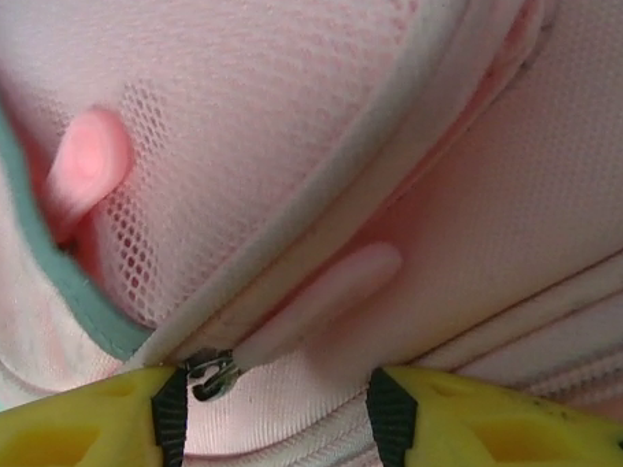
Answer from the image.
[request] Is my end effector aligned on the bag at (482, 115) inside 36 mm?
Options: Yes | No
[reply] No
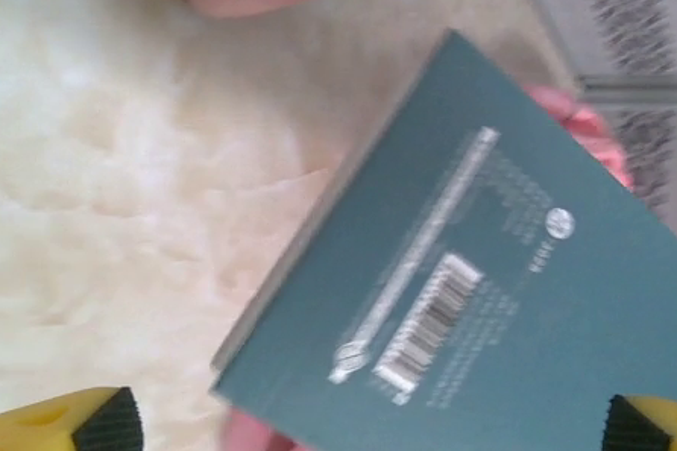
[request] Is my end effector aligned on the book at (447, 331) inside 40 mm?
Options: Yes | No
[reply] Yes
